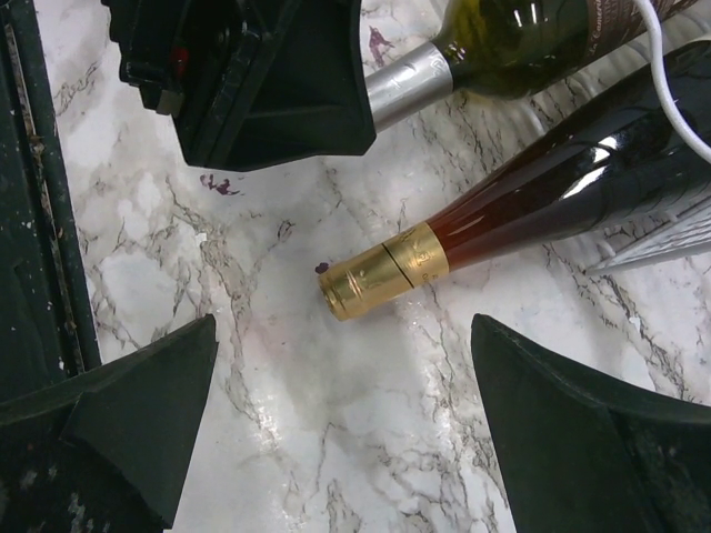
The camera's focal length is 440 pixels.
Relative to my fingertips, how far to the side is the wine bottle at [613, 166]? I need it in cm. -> 12.7 cm right.
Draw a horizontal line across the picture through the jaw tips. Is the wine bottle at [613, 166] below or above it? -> The wine bottle at [613, 166] appears above the jaw tips in the picture.
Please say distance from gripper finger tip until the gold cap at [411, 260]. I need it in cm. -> 7.6 cm, roughly.
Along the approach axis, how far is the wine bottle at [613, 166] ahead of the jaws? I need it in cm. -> Looks like 8.8 cm.
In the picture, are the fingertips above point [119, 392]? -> Yes.
